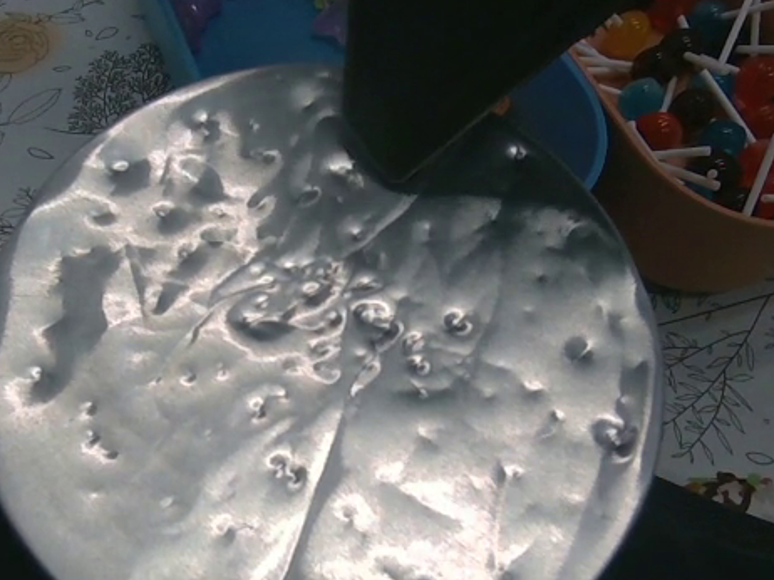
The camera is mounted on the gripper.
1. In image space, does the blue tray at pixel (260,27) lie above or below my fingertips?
In the camera image, the blue tray at pixel (260,27) is above the fingertips.
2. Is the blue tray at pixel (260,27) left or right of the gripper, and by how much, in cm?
2.0 centimeters left, more or less.
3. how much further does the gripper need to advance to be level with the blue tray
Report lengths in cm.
Close to 15.2 centimeters.
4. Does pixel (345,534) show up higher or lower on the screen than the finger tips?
In the photo, pixel (345,534) appears lower than the finger tips.
